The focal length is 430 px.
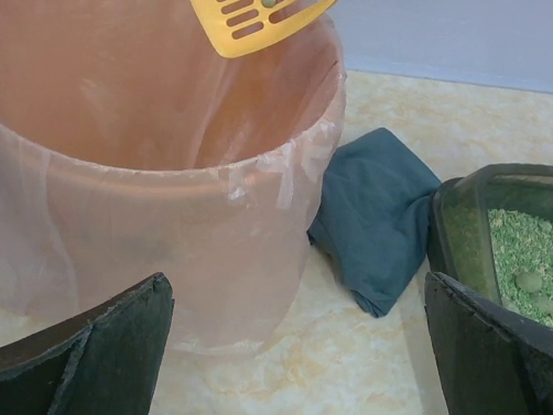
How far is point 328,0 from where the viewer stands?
257 millimetres

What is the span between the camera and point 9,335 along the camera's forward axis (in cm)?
38.8

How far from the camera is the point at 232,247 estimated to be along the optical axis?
248mm

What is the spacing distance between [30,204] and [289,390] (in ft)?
0.91

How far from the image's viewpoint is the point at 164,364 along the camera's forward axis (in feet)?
1.29

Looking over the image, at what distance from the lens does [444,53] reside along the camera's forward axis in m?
0.74

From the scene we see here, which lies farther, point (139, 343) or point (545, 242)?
point (545, 242)

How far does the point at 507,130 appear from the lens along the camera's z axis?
2.291ft

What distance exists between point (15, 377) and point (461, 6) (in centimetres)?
78.0

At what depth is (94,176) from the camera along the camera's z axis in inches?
8.17

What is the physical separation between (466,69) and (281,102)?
548 mm

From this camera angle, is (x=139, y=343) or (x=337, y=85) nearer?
(x=139, y=343)

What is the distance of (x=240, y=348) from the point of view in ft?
0.99

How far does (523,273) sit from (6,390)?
1.738 ft

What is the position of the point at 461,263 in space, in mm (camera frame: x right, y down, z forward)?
(187, 57, 424)

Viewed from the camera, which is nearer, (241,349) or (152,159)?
(241,349)

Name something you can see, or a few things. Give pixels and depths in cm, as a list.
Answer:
- scoop (263, 2): 27.4 cm

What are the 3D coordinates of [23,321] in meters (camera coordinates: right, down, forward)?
(-0.231, 0.105, 0.396)
